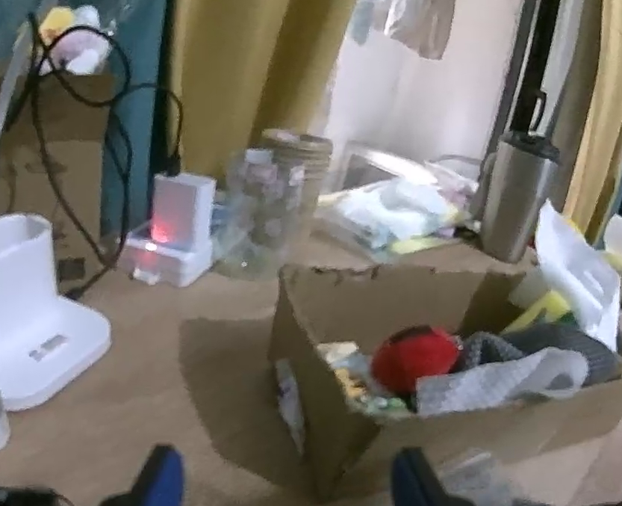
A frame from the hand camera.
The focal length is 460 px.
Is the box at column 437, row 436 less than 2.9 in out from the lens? no
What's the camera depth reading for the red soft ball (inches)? approximately 8.9 in
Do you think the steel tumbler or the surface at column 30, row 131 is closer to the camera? the surface at column 30, row 131
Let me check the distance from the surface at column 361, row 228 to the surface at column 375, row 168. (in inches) approximately 74.8 in
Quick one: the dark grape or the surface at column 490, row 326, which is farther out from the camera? not in the image
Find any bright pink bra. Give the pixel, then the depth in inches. not in frame
